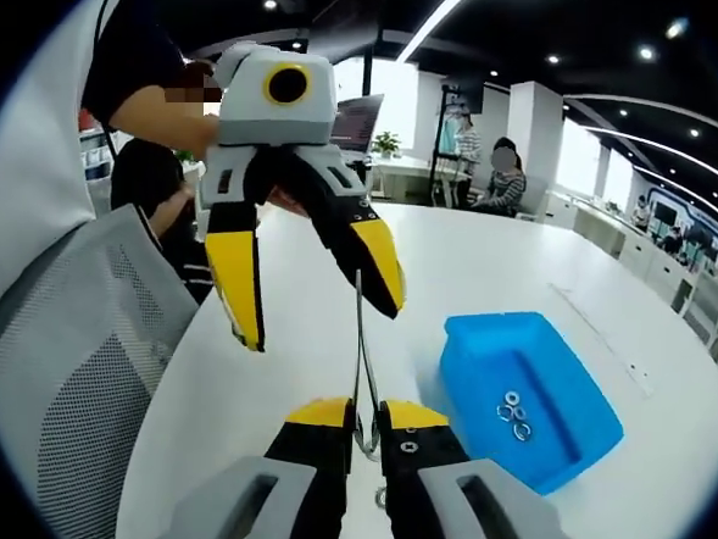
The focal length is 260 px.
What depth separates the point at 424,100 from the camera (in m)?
3.65

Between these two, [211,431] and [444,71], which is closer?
[211,431]

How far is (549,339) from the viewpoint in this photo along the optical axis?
0.659 ft

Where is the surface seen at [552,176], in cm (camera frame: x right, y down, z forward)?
(324.2, -164.3, 324.1)

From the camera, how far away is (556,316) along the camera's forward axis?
0.991 feet

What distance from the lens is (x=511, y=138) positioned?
134.55 inches

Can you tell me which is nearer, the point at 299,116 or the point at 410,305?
the point at 299,116

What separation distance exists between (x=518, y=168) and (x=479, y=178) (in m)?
0.60

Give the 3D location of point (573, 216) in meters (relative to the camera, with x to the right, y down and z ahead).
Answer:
(2.428, -0.651, 2.139)

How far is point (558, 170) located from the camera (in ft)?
11.61

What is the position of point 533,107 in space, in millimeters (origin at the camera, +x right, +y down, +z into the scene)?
(2650, -2576, 2722)

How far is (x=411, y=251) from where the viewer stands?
18.20 inches

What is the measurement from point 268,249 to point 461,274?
1.085 feet

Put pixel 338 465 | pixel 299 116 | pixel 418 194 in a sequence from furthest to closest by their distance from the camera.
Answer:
1. pixel 418 194
2. pixel 299 116
3. pixel 338 465

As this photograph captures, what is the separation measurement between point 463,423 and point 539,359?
11.6cm

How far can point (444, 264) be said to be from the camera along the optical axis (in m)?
0.43

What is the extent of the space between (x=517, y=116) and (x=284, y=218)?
4499 mm

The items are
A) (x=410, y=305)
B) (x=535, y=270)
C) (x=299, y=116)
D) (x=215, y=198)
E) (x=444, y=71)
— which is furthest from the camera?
(x=444, y=71)

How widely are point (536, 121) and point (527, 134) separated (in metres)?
0.31

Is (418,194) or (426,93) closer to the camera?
(418,194)

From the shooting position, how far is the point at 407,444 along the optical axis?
0.221 feet

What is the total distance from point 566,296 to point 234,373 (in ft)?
1.68

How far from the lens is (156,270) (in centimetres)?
23.2
